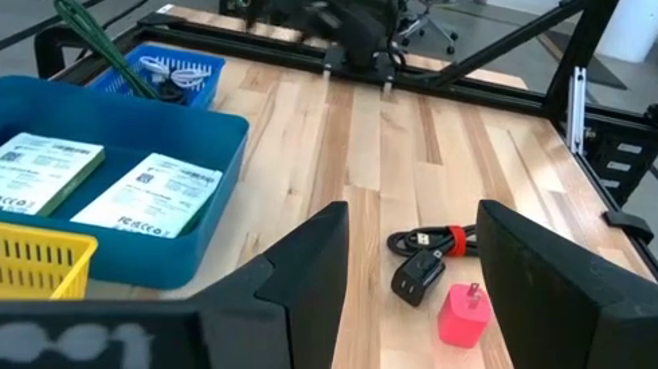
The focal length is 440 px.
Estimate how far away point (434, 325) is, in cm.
38.1
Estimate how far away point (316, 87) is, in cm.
71.8
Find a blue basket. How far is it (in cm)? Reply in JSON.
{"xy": [20, 105], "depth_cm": 45.0}
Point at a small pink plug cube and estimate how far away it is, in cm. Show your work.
Pixel: (465, 310)
Edges: (452, 344), (478, 285)
Apparent size = √((478 − 452)² + (344 − 285)²) = 64 px
Physical size ≈ 5.6 cm
Distance = focal length × physical size ÷ apparent size = 440 × 5.6 ÷ 64 = 38.5 cm
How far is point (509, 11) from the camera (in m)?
4.596
